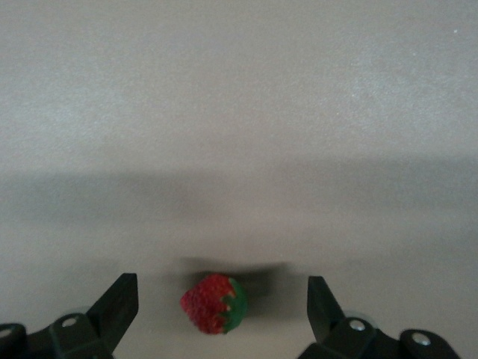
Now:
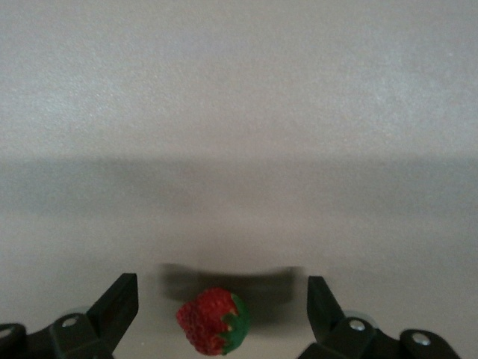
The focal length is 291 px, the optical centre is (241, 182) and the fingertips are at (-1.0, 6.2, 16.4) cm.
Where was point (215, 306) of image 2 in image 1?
[215, 289]
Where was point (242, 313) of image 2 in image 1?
[239, 295]
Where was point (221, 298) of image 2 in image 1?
[220, 282]
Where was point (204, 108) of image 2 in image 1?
[197, 112]
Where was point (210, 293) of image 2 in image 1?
[210, 279]
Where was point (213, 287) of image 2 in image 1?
[213, 274]
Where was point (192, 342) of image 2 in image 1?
[195, 323]
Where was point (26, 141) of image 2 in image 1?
[38, 149]
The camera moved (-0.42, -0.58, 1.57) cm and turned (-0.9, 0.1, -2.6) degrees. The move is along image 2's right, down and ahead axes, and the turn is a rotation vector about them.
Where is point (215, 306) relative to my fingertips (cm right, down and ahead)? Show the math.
In image 1: (215, 289)
Lens distortion: small
With the camera's turn undone = (215, 289) rotated by (0.9, -0.1, 2.6) degrees = (210, 283)
Shift in y = 283 - 306 = -23 px
Pixels from centre = 283 - 182 = 101 px
Depth = (focal length * move down - pixels from centre * move ahead) / shift = (291 * (-0.58) - 101 * 1.57) / (-23) = (-168.78 - 158.57) / (-23) = -327.35 / (-23) = 14.2 cm
Right of the camera = (x - centre x) * depth / focal length = (215 - 241) * 14.2 / 291 = -1.3 cm
Down from the camera = (y - centre y) * depth / focal length = (306 - 182) * 14.2 / 291 = 6.1 cm
Offset = (right, down, depth) - fingertips = (-1.3, 6.1, 14.2) - (-1.0, 6.2, 16.4) = (-0.3, -0.1, -2.2) cm
If I closed now, would that point be between the fingertips? yes
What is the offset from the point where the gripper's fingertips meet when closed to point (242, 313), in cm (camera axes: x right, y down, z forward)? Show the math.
In image 1: (239, 295)
Lens distortion: small
With the camera's turn undone = (239, 295) rotated by (0.9, -0.1, 2.6) degrees = (234, 290)
Shift in y = 290 - 313 = -23 px
Pixels from centre = 290 - 182 = 108 px
Depth = (focal length * move down - pixels from centre * move ahead) / shift = (291 * (-0.58) - 108 * 1.57) / (-23) = (-168.78 - 169.56) / (-23) = -338.34 / (-23) = 14.7 cm
Right of the camera = (x - centre x) * depth / focal length = (242 - 241) * 14.7 / 291 = 0.1 cm
Down from the camera = (y - centre y) * depth / focal length = (313 - 182) * 14.7 / 291 = 6.6 cm
Offset = (right, down, depth) - fingertips = (0.1, 6.6, 14.7) - (-1.0, 6.2, 16.4) = (1.1, 0.4, -1.7) cm
If I closed now, would that point be between the fingertips? yes
